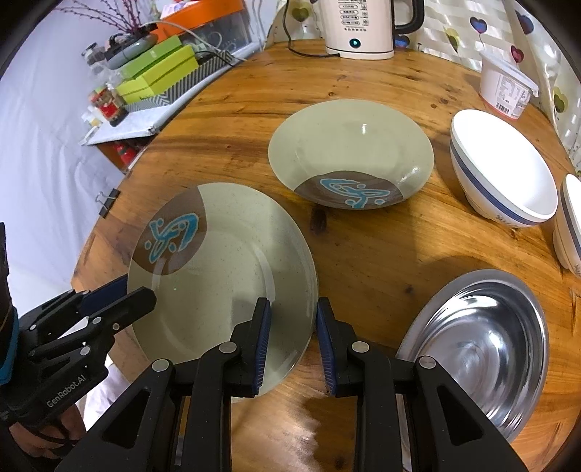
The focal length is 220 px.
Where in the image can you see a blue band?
(483, 192)

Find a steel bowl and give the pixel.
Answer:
(487, 334)

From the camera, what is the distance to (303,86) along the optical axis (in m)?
0.269

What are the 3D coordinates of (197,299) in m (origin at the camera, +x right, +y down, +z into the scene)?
(-0.065, 0.038, 0.145)

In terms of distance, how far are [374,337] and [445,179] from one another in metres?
0.154

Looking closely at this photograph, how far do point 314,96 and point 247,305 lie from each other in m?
0.274

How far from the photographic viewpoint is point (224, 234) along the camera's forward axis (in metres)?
0.149

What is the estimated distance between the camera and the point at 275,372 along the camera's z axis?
0.109 metres

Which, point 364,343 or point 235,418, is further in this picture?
point 235,418

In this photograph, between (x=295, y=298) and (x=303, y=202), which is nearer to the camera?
(x=295, y=298)

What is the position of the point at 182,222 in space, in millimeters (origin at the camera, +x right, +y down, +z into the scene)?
(-81, -18, 154)

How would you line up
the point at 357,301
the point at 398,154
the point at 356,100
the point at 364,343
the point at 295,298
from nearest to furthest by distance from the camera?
the point at 364,343
the point at 295,298
the point at 357,301
the point at 398,154
the point at 356,100

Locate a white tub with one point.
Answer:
(505, 87)

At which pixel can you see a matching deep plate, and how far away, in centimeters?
(349, 145), 18.8 centimeters

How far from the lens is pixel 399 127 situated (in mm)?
177

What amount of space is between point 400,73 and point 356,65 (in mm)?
79

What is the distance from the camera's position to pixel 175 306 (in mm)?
147

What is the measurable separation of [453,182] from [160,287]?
10.65 inches

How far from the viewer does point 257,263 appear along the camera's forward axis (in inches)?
5.44

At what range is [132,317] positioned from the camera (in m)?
0.117

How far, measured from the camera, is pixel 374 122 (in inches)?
7.46
